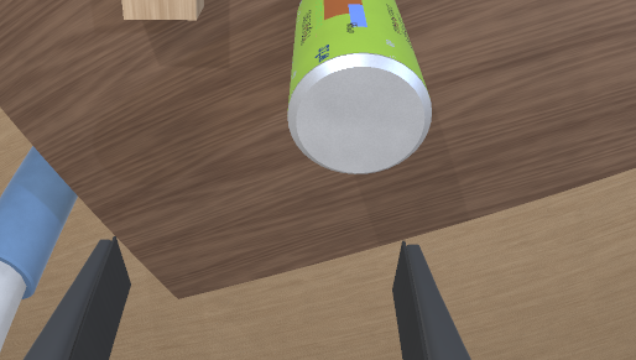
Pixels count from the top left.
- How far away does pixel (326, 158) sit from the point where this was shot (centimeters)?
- 23.8cm
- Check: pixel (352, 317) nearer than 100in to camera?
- yes
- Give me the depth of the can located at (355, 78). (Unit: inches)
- 8.2in
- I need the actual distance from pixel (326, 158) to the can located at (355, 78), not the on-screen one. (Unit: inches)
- 1.8in
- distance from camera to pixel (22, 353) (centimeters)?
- 195.9cm
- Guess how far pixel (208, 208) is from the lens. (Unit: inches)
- 16.9in
